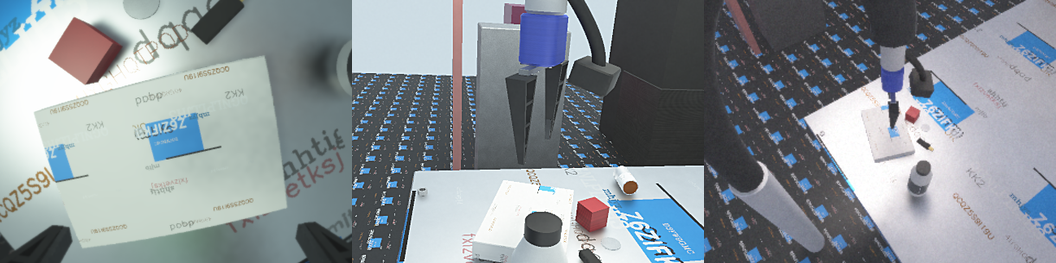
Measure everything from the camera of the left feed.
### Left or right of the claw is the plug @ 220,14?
right

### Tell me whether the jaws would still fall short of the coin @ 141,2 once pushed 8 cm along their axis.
yes

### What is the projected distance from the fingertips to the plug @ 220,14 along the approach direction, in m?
0.106 m

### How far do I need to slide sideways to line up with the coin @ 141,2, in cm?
2.7 cm left

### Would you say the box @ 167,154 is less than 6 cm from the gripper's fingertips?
no

